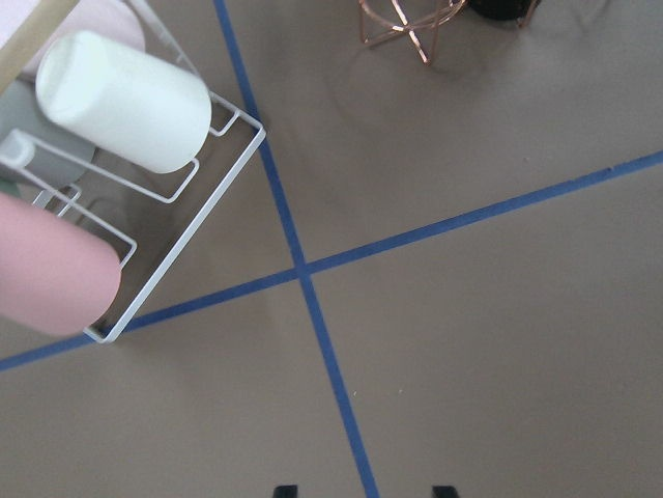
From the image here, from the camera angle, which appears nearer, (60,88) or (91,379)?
(60,88)

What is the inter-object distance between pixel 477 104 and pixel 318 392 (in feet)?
0.905

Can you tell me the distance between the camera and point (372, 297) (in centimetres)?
39.2

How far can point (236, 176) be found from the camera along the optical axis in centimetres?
42.0

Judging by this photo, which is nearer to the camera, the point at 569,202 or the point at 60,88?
the point at 60,88

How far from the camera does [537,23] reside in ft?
1.388

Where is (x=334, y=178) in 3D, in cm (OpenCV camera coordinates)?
(0.2, -6.2, 41.3)

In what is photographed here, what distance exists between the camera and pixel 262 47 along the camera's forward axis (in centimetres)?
44.1

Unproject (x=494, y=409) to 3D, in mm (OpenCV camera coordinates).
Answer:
(125, 121, 370)

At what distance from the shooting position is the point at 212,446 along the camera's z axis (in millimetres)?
382

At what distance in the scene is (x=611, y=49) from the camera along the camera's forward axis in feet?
1.356

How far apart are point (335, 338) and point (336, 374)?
28mm

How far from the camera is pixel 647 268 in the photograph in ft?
1.242

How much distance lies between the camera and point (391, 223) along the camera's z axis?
1.318 ft

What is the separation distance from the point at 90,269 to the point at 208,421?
0.503 ft

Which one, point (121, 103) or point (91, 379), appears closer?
point (121, 103)

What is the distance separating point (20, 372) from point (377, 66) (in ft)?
1.325

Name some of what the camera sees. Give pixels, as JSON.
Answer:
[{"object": "mug rack", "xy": [104, 176]}]
